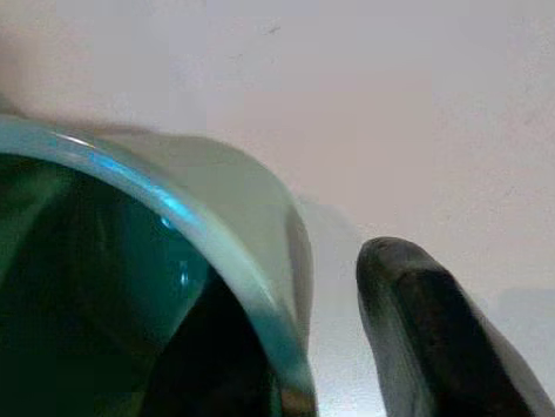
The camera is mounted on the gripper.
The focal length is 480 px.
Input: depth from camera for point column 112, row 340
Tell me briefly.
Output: Somewhere near 15.1 centimeters.
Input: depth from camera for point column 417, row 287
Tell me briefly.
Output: Somewhere near 7.2 centimeters.
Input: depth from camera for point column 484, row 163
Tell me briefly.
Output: Somewhere near 16.3 centimeters.
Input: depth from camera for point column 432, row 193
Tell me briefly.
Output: Somewhere near 16.1 centimeters.
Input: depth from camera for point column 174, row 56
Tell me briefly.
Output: Somewhere near 16.1 centimeters.
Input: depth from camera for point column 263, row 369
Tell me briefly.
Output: Somewhere near 6.2 centimeters.
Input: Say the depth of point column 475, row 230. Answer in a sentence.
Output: Its depth is about 16.0 centimeters.
